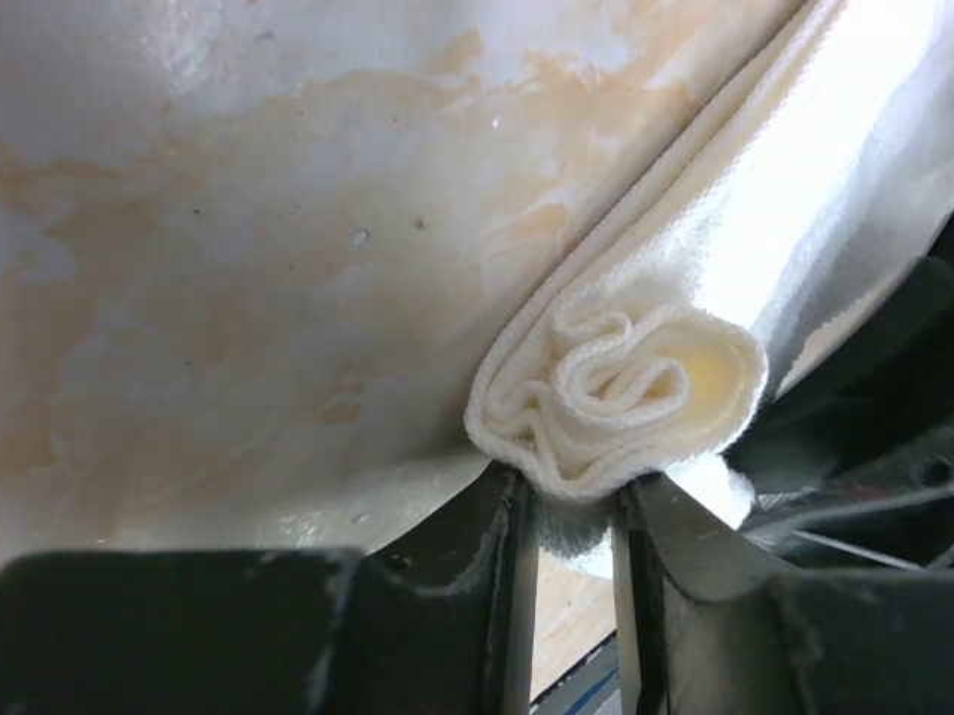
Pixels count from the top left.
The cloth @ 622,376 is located 0.030 m from the end effector's fingertips.
